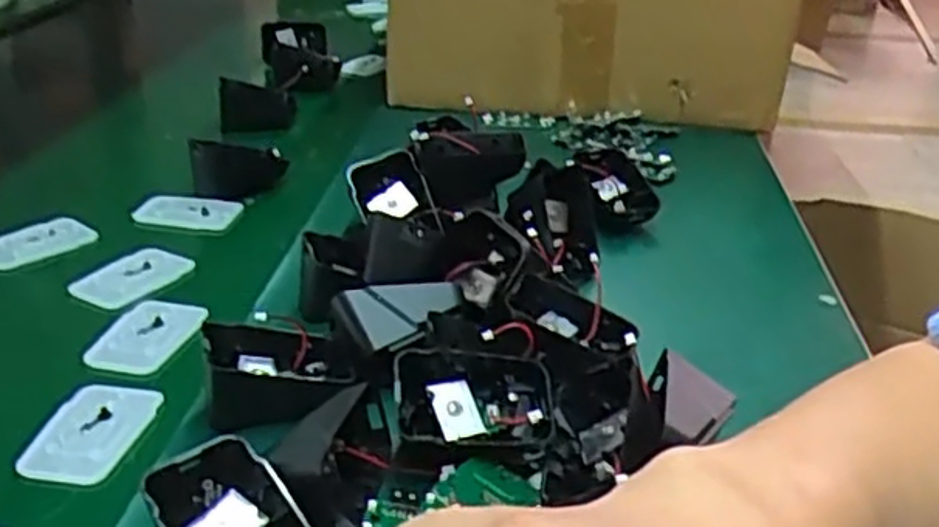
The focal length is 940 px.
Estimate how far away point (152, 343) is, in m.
0.507
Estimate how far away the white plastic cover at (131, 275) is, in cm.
56.7
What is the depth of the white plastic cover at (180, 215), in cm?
65.0
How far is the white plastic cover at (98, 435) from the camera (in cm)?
43.5
